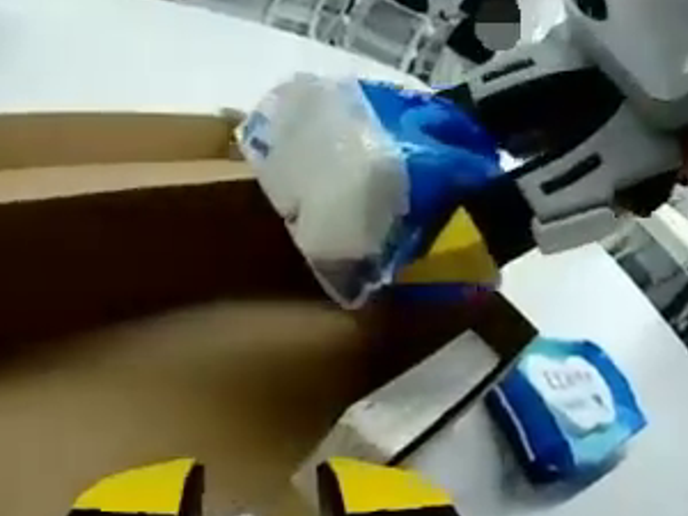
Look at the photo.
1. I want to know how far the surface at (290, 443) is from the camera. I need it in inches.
9.2 in
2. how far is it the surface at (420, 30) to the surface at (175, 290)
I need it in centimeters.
332.4 cm
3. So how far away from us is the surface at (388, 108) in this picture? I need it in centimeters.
17.3 cm
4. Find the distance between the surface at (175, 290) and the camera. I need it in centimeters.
25.7 cm
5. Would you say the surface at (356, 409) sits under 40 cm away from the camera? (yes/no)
yes
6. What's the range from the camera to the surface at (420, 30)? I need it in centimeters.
310.1 cm
